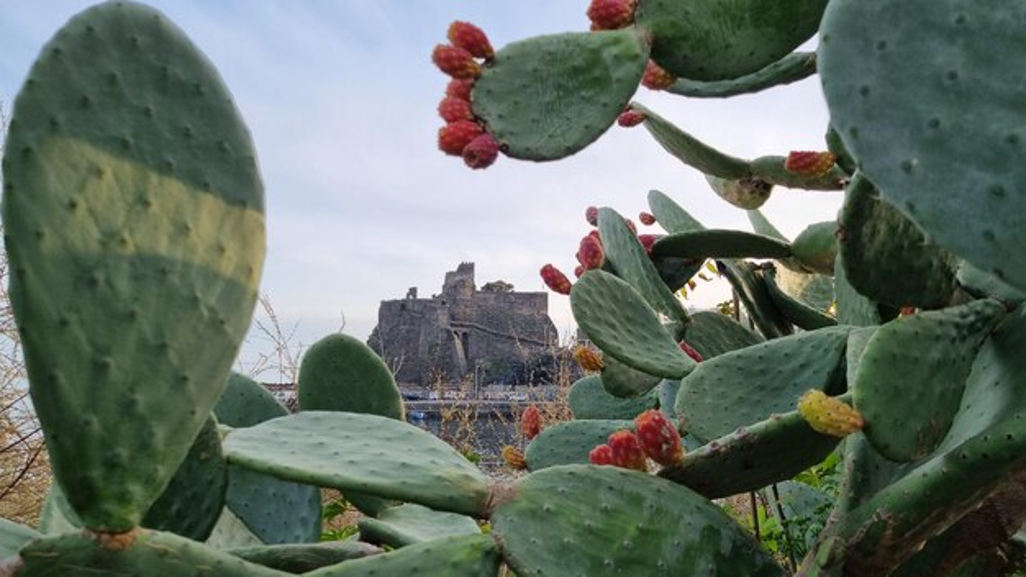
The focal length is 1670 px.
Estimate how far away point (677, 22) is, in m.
2.001
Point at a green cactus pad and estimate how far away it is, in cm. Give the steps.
Pixel: (363, 458)
Edge pixels: (228, 435), (487, 484)
Size in pixels = √((487 - 228)² + (484 - 435)²) = 264 px
Physical size ≈ 31.0 cm
Distance from the camera = focal length × physical size / size in pixels = 1670 × 31.0 / 264 = 196.1 cm
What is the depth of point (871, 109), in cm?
157.3
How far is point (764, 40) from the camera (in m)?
1.991
